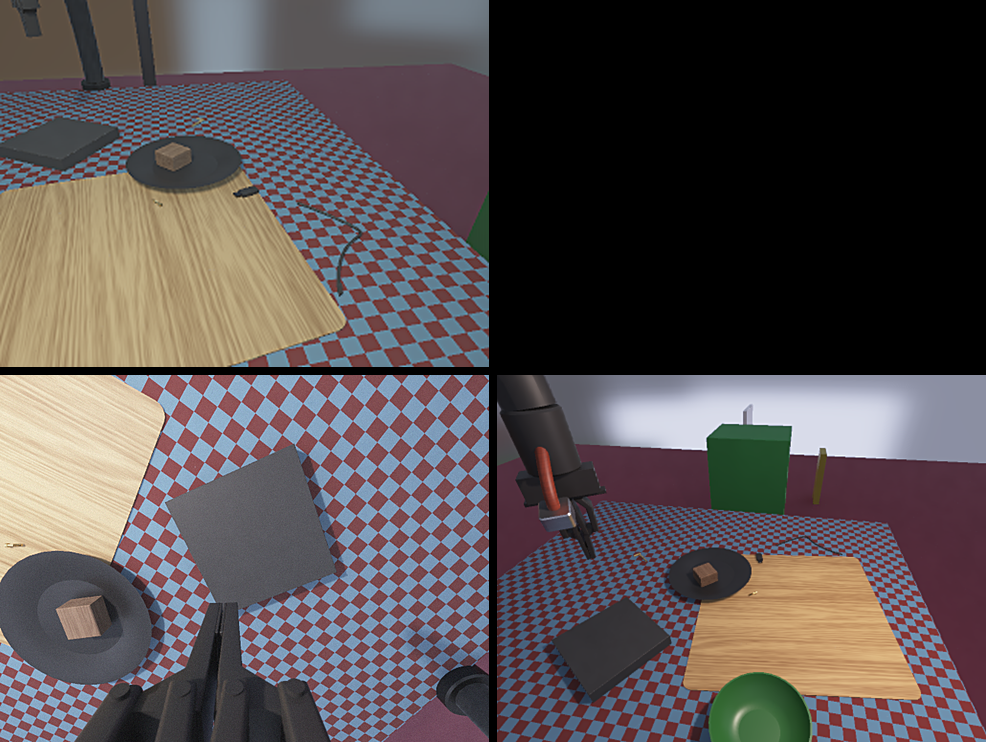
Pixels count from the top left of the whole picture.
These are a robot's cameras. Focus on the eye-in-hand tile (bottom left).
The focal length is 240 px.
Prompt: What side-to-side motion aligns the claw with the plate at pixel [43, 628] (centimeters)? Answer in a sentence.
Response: Centering the tool tip on the plate at pixel [43, 628] calls for a sideways translation of 30.6 centimeters left.

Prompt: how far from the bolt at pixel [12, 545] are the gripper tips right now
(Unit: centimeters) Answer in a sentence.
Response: Right now, the bolt at pixel [12, 545] is 39.3 centimeters from the gripper tips.

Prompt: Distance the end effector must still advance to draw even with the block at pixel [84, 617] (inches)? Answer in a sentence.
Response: Along where the gripper points, the separation between its tips and the block at pixel [84, 617] is 7.9 inches.

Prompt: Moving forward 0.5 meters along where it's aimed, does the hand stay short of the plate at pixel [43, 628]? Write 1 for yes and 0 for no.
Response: 0

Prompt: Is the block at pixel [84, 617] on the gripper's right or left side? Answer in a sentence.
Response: Compared with the jaws, the block at pixel [84, 617] is off to the left.

